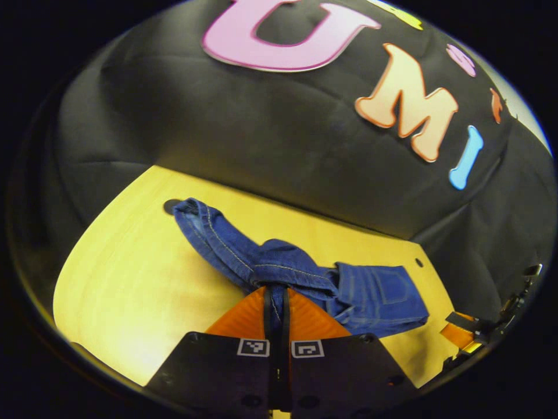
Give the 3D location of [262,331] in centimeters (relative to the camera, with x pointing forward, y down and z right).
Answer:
(7.7, 7.2, -0.9)

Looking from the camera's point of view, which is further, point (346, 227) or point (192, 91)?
point (346, 227)

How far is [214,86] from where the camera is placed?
26.5cm

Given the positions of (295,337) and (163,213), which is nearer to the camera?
(295,337)

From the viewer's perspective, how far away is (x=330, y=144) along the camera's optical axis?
374 mm

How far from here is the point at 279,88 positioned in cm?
27.9

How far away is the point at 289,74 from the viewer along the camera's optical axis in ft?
0.84

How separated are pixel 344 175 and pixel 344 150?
3.05 inches

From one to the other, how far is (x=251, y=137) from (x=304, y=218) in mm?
276

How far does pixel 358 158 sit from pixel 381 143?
7.2 centimetres

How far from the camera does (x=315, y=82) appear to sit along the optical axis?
0.27 meters

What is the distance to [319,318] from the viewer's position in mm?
91

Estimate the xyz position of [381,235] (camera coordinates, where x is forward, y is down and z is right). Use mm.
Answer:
(608, 110, 377)

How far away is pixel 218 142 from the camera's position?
0.36 meters

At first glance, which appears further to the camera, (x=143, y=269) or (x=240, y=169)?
(x=240, y=169)

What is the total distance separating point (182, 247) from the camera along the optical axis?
28.6cm

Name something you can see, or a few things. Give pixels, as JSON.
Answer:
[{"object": "jeans", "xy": [282, 273]}]

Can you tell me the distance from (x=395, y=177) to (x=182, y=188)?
1.837 feet
